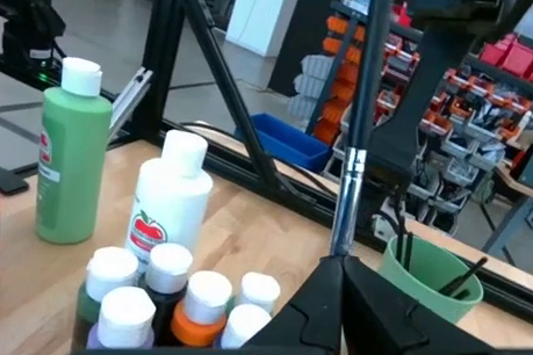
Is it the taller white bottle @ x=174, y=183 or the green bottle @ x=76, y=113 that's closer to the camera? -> the taller white bottle
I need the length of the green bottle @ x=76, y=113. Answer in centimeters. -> 16.4 cm
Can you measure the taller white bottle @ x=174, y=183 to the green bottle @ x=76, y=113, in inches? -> 4.7 in
